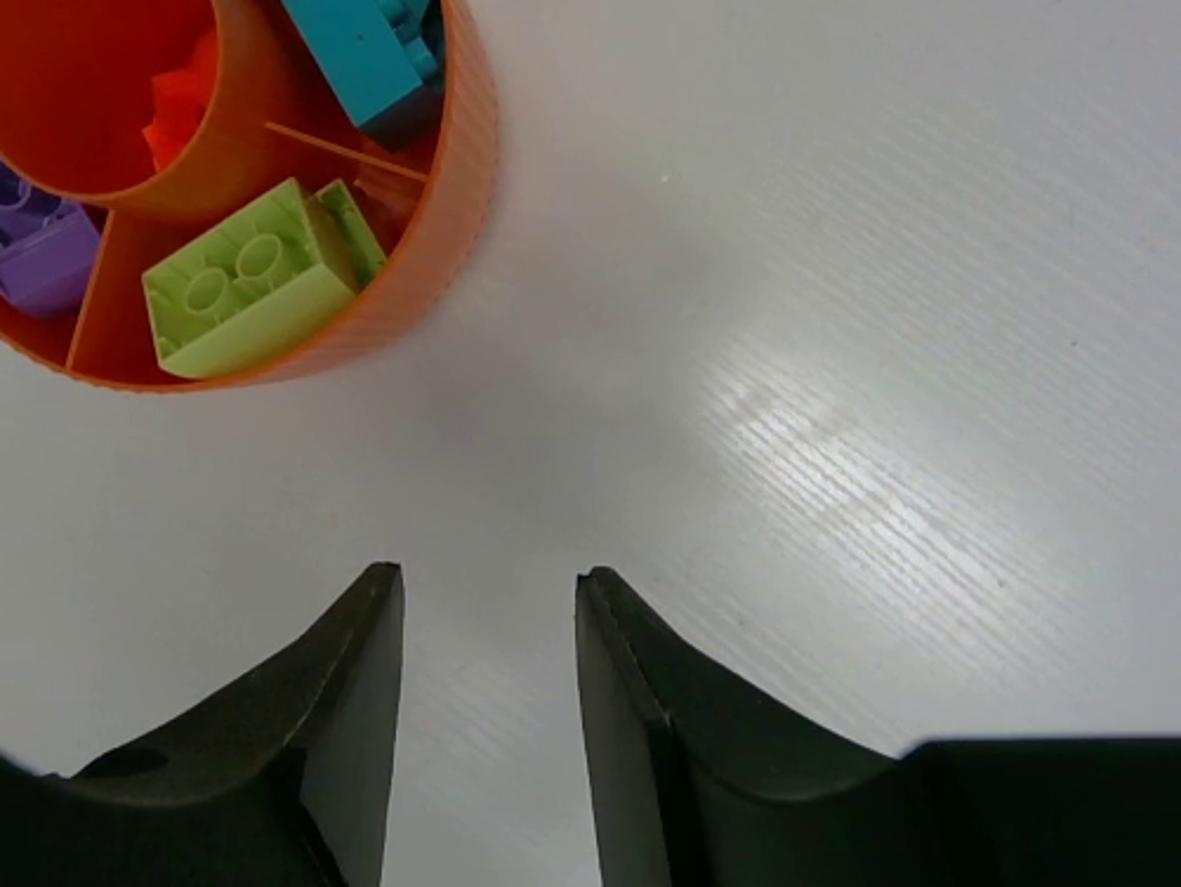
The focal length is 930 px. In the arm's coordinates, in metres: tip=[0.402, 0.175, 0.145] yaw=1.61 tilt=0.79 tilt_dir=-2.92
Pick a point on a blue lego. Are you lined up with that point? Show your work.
Blue lego: at (350, 5)
Where the gripper would land if lowered straight down: (578, 472)
Offset right in the picture ≈ -0.045 m
Offset up in the picture ≈ 0.118 m
Picture right, in the arm's axes = (cos(yaw), sin(yaw)) = (cos(1.61), sin(1.61)) = (-0.039, 0.999)
Picture up, in the arm's axes = (-sin(yaw), cos(yaw)) = (-0.999, -0.039)
Move = offset right × picture right + offset up × picture up = -0.045 × (-0.039, 0.999) + 0.118 × (-0.999, -0.039) = (-0.116, -0.050) m
New position = tip + move = (0.402, 0.175) + (-0.116, -0.050) = (0.286, 0.125) m
Distance to move = √((-0.116)² + (-0.050)²) = 0.126 m
Lined up (within 0.02 m)? 0.126 ≥ 0.02, so no
